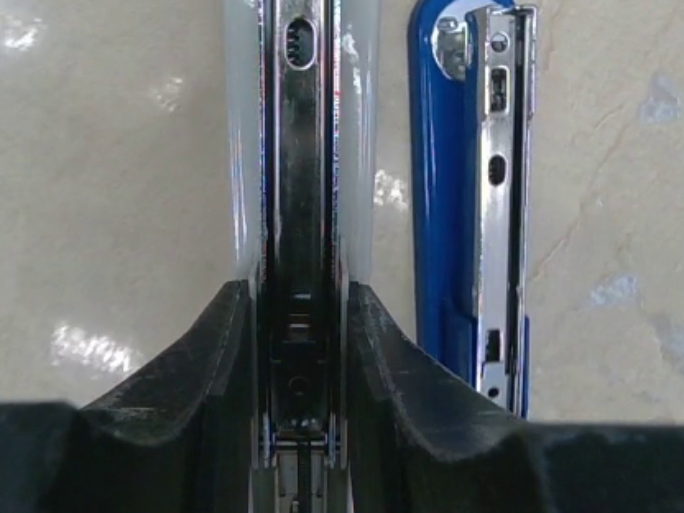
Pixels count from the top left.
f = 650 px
From the viewpoint of this shot, is point column 589, row 469 under 1.5 centimeters away?
a: Yes
b: No
b

Along the viewing direction, how far away is point column 115, row 273?
a: 79.1 centimeters
b: 20.4 centimeters
c: 40.2 centimeters
b

What's nearer the camera in this picture, point column 360, row 298 or point column 173, row 27?
a: point column 360, row 298
b: point column 173, row 27
a

For my depth test, please say which of point column 553, row 87 and point column 76, row 7 is the farther object.
a: point column 76, row 7
b: point column 553, row 87
b

Quick one: depth of point column 50, row 249?
a: 6.3 centimeters
b: 19.8 centimeters
c: 35.0 centimeters
d: 11.2 centimeters
b

